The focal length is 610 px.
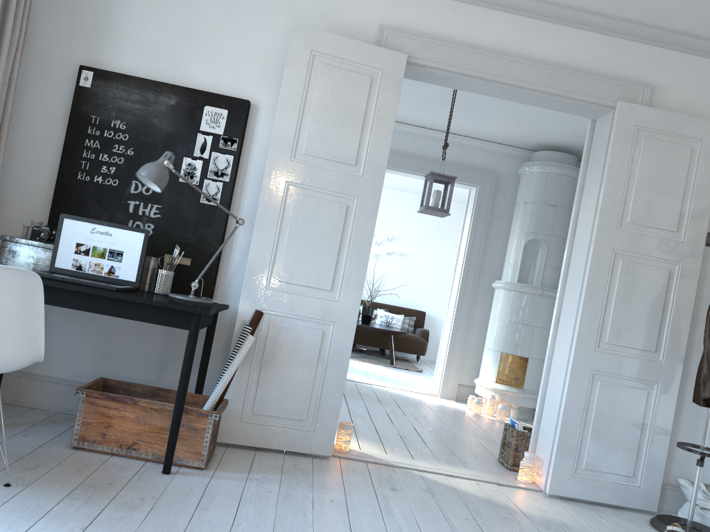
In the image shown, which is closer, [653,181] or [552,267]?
[653,181]

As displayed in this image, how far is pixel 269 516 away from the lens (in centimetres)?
249

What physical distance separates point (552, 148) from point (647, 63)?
2.76 m

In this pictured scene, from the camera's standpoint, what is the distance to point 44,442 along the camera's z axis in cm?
286

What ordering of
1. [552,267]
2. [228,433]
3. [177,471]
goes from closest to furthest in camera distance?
[177,471] → [228,433] → [552,267]

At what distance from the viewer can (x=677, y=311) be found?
361 cm

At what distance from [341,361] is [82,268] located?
1.44m

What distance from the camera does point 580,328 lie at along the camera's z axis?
11.7 ft

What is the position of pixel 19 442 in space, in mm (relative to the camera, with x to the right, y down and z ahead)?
(-1526, 755, 2798)

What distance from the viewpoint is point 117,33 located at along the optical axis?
347 centimetres

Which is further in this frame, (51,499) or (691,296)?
(691,296)

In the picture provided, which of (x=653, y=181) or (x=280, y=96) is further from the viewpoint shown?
(x=653, y=181)

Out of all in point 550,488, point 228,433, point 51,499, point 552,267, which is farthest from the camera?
point 552,267

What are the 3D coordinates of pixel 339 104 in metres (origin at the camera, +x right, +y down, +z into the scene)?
(-0.09, -0.97, 3.43)

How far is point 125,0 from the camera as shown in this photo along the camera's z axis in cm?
347

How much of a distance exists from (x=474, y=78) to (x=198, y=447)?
2.55 meters

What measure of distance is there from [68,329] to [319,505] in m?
1.76

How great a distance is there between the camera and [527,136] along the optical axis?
6171 mm

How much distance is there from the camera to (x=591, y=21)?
11.8 feet

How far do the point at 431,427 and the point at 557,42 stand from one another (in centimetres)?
295

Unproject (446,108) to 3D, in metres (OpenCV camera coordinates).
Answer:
(0.87, -1.59, 5.79)

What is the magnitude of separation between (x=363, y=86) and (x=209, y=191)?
1.05 meters

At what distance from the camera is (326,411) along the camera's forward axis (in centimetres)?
345
